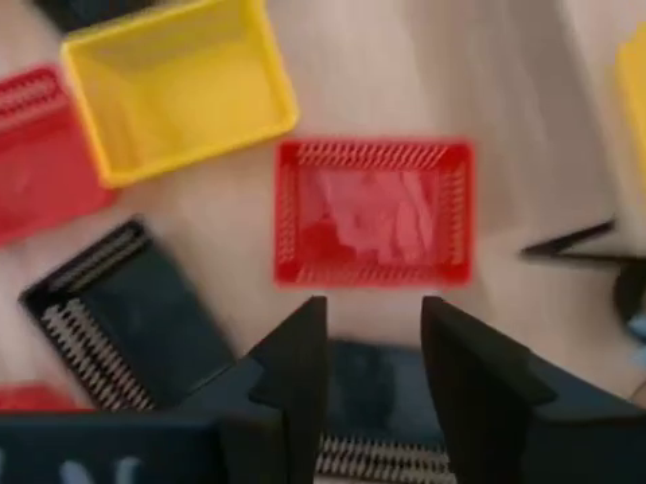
Query: Guess how far the red basket at pixel x=373, y=213 is from the lens.
Result: Depth: 14.9 in.
Query: depth from camera for the surface at x=602, y=163
Result: Estimated at 15.1 in.
Query: Between the surface at x=93, y=66 and the red basket at pixel x=373, y=213, how far is it?
Result: Estimated: 9.7 in.
Query: How much distance separates the camera from the surface at x=6, y=131?
Result: It's about 14.6 in away.
Query: distance from camera to the surface at x=93, y=66?
Result: The depth is 13.2 in.
Query: Is the surface at x=509, y=350 farther from the camera than the surface at x=460, y=78, or is it the other way around?
Result: The surface at x=460, y=78 lies farther out.
